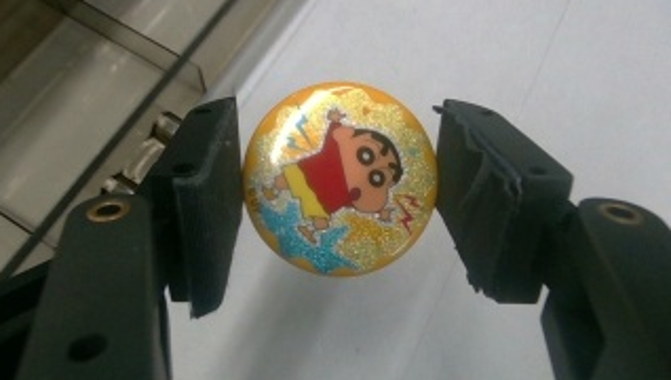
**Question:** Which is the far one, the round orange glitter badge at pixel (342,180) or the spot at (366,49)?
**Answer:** spot at (366,49)

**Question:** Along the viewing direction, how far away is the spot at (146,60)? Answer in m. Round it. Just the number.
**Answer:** 0.17

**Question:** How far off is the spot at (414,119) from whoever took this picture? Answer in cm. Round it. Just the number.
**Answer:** 11

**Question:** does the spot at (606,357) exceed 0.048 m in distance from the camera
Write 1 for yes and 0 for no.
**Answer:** 1

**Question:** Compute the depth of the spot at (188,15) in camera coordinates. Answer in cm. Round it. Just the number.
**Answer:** 17

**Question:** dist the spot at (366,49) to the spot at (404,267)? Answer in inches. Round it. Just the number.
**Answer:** 3

